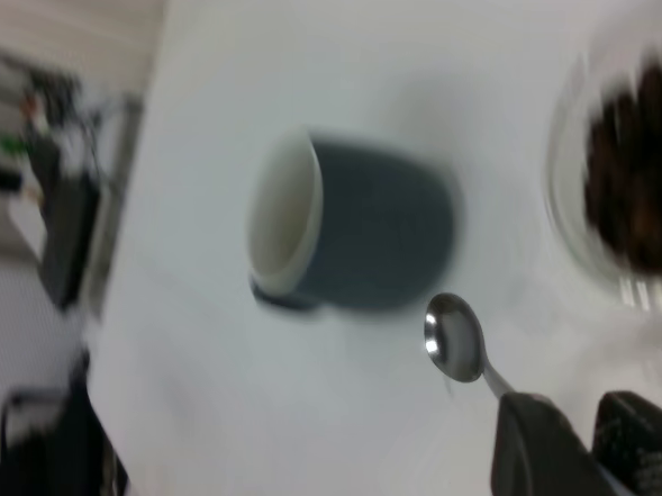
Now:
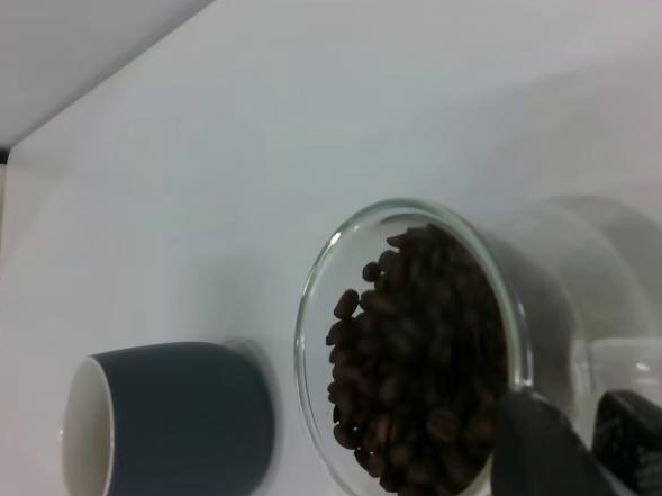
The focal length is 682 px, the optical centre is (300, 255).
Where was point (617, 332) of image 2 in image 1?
out of view
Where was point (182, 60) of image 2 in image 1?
out of view
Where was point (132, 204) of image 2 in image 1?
[322, 22]
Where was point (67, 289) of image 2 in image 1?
[231, 104]
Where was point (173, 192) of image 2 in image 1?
[376, 12]
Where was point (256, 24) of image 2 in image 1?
out of view
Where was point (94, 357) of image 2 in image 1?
[302, 141]
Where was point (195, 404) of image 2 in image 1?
[388, 207]
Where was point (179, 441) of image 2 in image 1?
[368, 237]
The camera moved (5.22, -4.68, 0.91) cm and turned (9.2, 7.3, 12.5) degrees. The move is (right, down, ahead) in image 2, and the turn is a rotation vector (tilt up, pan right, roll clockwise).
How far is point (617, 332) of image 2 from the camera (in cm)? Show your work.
In image 1: out of view, so can't triangulate
Depth: about 21.7 cm
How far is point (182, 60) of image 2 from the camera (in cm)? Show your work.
In image 1: out of view, so can't triangulate
Depth: about 49.7 cm
